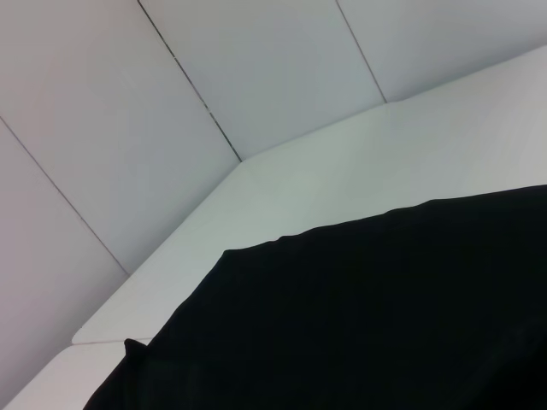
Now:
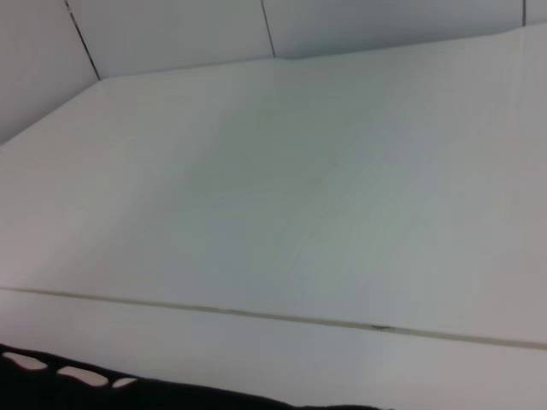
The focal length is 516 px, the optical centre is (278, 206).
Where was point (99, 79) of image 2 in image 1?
[240, 160]
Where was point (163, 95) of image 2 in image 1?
[295, 159]
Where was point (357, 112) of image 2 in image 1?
[471, 130]
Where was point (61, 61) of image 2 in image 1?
[209, 153]
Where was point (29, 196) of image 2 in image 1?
[205, 263]
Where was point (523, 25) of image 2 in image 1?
out of view
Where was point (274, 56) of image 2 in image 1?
[386, 102]
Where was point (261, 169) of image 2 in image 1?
[389, 199]
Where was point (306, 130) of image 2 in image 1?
[424, 157]
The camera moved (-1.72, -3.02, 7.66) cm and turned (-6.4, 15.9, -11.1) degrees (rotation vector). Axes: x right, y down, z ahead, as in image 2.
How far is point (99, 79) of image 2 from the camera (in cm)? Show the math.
Match in image 1: (240, 160)
Lens distortion: small
With the camera's turn undone = (240, 160) rotated by (6.4, -15.9, 11.1) degrees = (104, 75)
Parallax in x = 104 − 99 = 5 px, too small to triangulate
Estimated depth ≈ 106.2 cm
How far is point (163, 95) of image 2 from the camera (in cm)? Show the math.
Match in image 1: (295, 159)
Lens distortion: small
With the camera's turn undone = (295, 159) rotated by (6.4, -15.9, 11.1) degrees = (164, 88)
Parallax in y = 88 − 95 = -7 px, too small to triangulate
Estimated depth ≈ 89.4 cm
